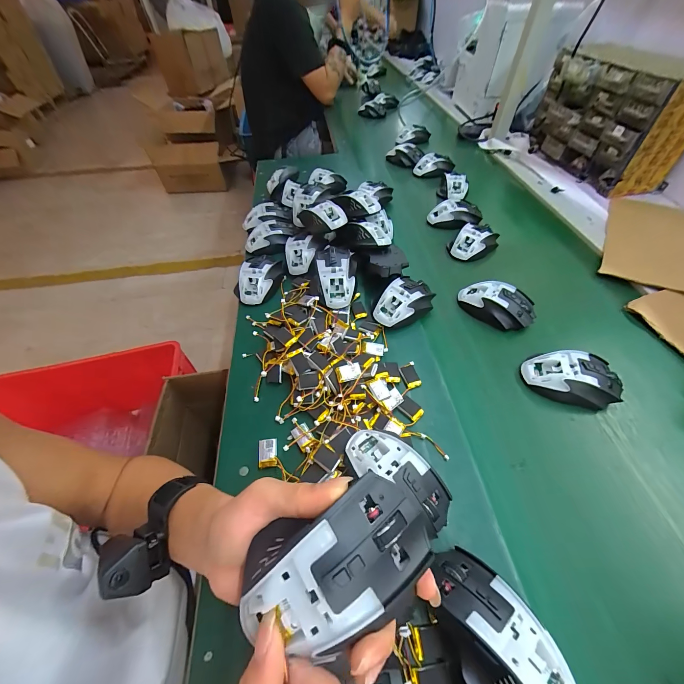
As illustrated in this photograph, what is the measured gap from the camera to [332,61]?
1.14 meters

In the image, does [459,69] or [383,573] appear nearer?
[383,573]

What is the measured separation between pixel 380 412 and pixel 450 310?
23.6cm

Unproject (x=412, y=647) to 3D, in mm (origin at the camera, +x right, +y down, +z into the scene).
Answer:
(59, 257, 248)

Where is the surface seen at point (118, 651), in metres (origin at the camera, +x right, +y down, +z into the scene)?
(-0.194, 0.269, 0.256)

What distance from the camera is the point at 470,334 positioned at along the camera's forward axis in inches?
18.56

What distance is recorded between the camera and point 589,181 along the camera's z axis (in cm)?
75.4

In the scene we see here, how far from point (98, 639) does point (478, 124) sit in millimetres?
1412

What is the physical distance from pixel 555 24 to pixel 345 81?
2.900ft

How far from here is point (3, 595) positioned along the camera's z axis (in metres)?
0.19

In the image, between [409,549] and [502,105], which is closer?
[409,549]

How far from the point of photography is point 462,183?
2.395ft

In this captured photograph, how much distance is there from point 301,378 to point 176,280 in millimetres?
1783

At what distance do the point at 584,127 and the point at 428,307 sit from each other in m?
0.70

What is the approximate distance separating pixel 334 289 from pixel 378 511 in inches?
13.92

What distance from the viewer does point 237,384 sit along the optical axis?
1.427ft

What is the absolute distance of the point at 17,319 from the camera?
1.65 m

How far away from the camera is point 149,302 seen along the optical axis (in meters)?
1.74

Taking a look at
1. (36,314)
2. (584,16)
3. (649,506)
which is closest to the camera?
(649,506)

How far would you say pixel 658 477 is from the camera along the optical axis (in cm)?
33.9

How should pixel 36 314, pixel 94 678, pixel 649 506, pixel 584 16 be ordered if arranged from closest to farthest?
1. pixel 94 678
2. pixel 649 506
3. pixel 584 16
4. pixel 36 314

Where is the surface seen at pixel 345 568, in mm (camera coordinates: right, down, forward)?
(2, 115, 149)
